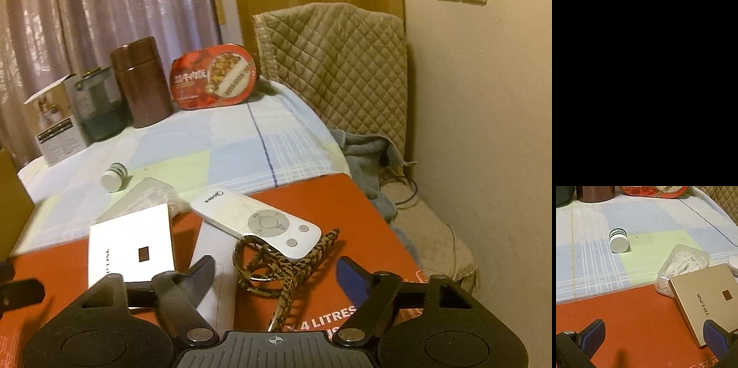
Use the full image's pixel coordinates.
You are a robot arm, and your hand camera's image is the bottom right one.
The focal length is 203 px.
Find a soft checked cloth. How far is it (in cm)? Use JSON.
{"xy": [573, 247], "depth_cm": 33.5}
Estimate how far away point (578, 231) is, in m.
0.38
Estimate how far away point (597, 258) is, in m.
0.32
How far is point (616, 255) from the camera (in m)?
0.33
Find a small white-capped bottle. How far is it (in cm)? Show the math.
Location: (619, 241)
Edge pixels: (616, 228), (621, 253)
Apparent size = sqrt((621 - 616)^2 + (253 - 228)^2) = 25 px
Actual size ≈ 4.3 cm
Depth = focal length * actual size / apparent size = 203 * 4.3 / 25 = 34.9 cm
